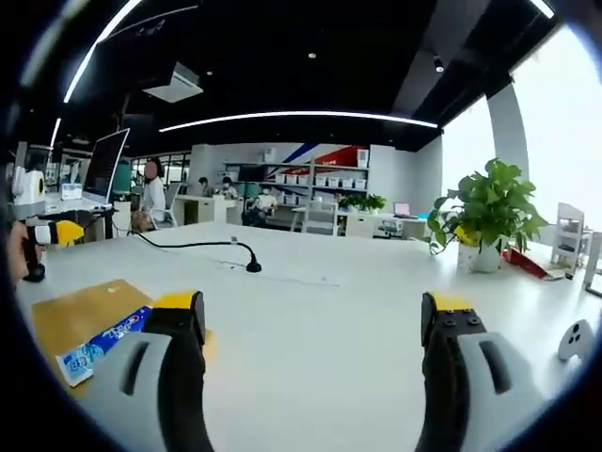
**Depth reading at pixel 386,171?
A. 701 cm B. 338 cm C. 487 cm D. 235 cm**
C. 487 cm

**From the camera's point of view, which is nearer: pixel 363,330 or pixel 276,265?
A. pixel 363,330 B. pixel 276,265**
A. pixel 363,330

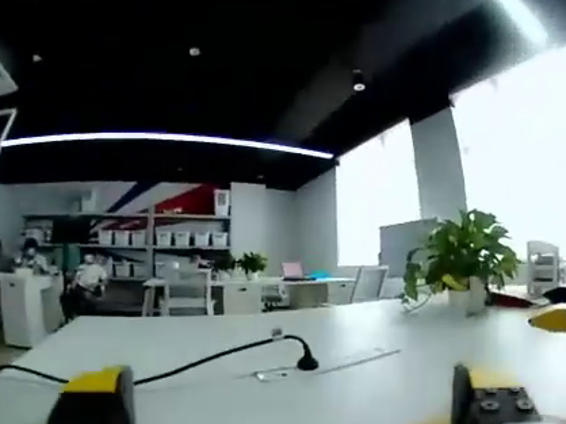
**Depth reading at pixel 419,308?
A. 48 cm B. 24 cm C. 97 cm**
C. 97 cm

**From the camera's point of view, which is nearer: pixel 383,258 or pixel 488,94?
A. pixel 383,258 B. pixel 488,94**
B. pixel 488,94

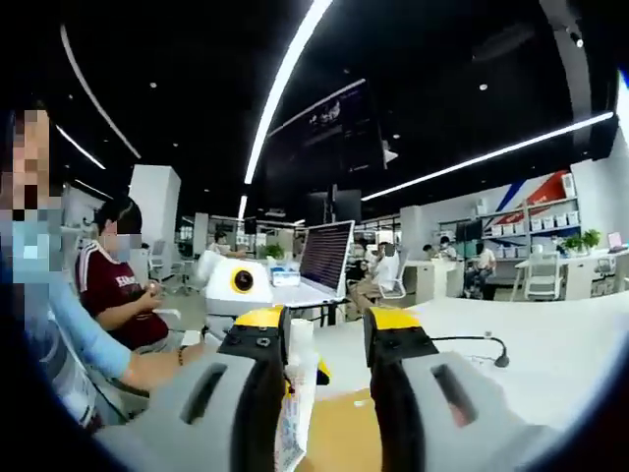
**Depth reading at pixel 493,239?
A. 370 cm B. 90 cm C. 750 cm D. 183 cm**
A. 370 cm

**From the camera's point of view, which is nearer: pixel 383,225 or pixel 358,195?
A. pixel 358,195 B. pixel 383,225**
A. pixel 358,195

